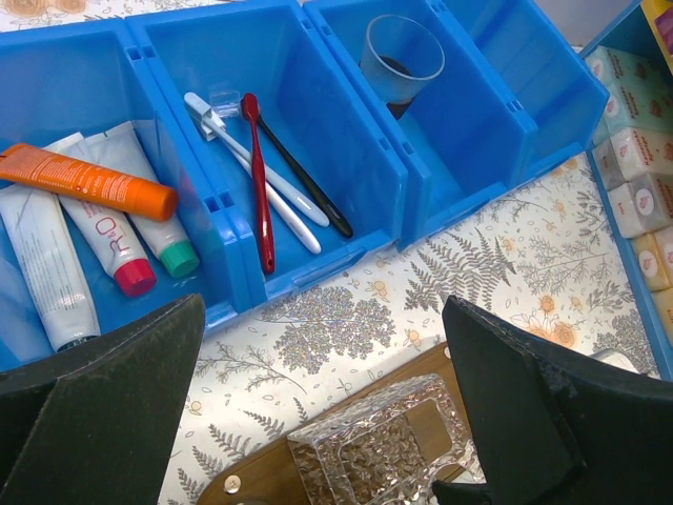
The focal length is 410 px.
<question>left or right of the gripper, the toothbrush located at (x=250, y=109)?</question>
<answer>Left.</answer>
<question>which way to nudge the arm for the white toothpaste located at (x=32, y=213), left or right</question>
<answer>Left.</answer>
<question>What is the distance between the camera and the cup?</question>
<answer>Around 47.7 centimetres.</answer>
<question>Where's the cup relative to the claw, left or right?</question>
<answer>Right.</answer>
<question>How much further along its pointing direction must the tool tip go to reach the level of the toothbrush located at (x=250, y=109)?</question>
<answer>Around 29.3 centimetres.</answer>
